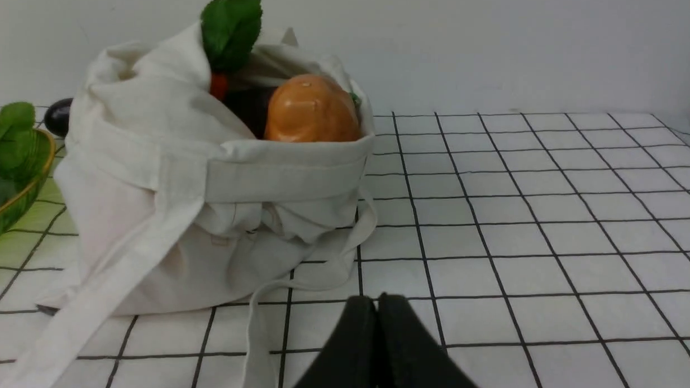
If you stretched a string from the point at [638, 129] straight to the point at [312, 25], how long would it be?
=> Close to 36.5 centimeters.
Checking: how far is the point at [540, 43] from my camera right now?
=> Maybe 53.4 centimeters.
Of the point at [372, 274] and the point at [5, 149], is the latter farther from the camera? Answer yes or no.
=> Yes.
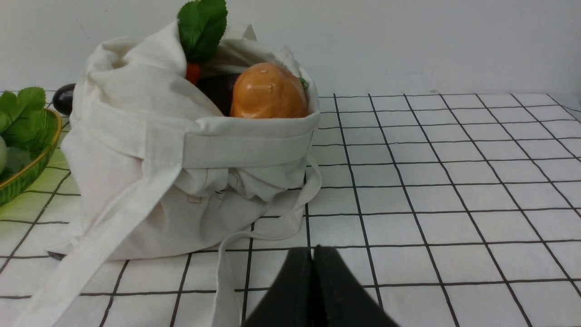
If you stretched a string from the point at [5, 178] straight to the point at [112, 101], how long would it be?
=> Close to 20.8 centimeters.
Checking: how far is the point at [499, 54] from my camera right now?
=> Maybe 54.3 centimeters.
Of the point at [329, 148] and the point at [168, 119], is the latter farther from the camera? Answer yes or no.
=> No.
